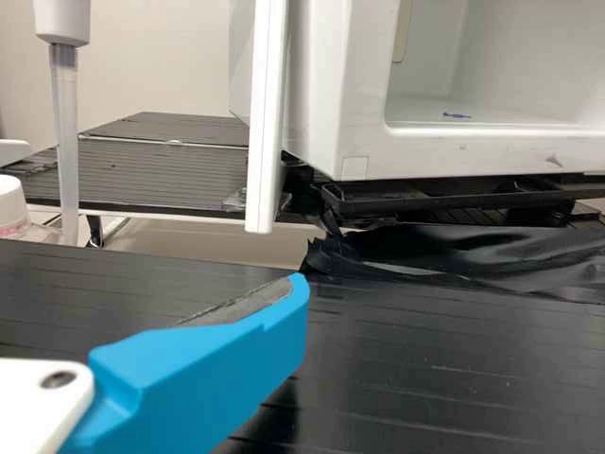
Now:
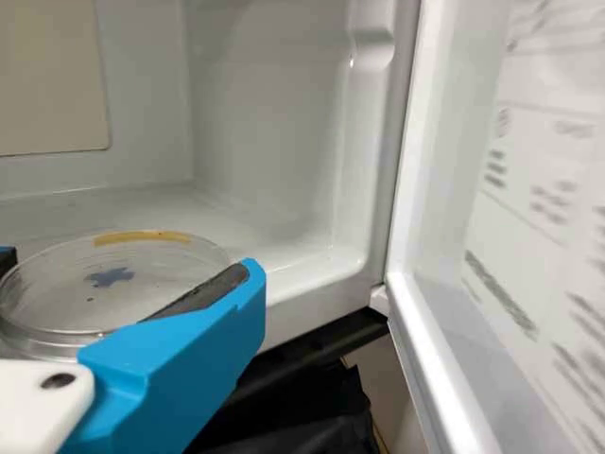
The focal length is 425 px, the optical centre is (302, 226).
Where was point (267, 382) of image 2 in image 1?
[538, 194]
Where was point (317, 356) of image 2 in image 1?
[572, 188]
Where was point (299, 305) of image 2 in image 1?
[570, 144]
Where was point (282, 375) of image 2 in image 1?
[548, 193]
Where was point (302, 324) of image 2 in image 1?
[567, 162]
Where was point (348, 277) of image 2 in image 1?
out of view
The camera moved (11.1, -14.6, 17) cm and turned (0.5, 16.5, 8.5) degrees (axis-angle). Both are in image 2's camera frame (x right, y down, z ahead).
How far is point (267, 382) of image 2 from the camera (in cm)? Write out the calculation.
In image 1: (538, 194)
Lens distortion: small
Without the rotation = (538, 194) rotated by (-0.5, -16.5, -8.5) degrees = (391, 178)
Parallax in y = 178 - 382 = -204 px
Pixels from centre = 178 - 226 = -48 px
Depth = (focal length * move down - pixels from centre * move ahead) / parallax = (425 * (-14.6) - (-48) * 17) / (-204) = (-6205 - (-816)) / (-204) = -5389 / (-204) = 26.4 cm
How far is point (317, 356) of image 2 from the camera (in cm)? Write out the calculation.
In image 1: (572, 188)
Lens distortion: small
Without the rotation = (572, 188) rotated by (-0.5, -16.5, -8.5) degrees = (417, 170)
Parallax in y = 170 - 356 = -186 px
Pixels from centre = 170 - 226 = -56 px
Depth = (focal length * move down - pixels from centre * move ahead) / parallax = (425 * (-14.6) - (-56) * 17) / (-186) = (-6205 - (-952)) / (-186) = -5253 / (-186) = 28.2 cm
